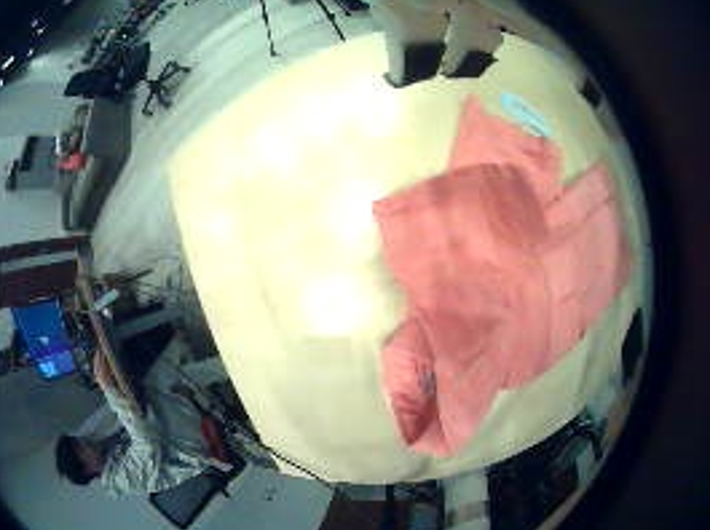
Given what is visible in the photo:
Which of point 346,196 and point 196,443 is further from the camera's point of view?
point 196,443

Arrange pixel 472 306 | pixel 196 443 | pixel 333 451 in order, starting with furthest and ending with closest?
pixel 196 443 > pixel 333 451 > pixel 472 306

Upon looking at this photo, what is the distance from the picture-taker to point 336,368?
26.2cm

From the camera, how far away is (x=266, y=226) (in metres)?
0.252

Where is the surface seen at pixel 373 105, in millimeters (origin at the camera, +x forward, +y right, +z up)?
(218, 36, 198)

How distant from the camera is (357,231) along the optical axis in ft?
0.783

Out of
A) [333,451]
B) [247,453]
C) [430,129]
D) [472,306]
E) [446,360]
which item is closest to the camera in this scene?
[446,360]

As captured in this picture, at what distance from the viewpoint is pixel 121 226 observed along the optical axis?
4.068 feet

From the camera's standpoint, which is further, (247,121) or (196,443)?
(196,443)

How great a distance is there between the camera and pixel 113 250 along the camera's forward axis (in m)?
1.312

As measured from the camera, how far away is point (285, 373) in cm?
27.4

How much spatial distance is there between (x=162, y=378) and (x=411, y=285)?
1170mm

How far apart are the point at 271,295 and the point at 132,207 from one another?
237.8 cm

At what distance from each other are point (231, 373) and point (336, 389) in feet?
0.666

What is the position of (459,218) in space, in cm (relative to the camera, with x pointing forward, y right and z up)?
(19.5, 10.5, 4.6)

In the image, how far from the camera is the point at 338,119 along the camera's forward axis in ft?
0.739

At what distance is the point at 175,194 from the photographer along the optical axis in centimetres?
26.8

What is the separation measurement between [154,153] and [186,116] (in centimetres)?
52.4

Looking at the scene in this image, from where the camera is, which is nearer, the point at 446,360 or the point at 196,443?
the point at 446,360

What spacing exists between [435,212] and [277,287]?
212mm

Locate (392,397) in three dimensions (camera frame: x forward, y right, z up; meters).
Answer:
(0.221, 0.055, -0.159)

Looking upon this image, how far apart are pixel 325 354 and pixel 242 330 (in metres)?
0.142

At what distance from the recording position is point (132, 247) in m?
1.231
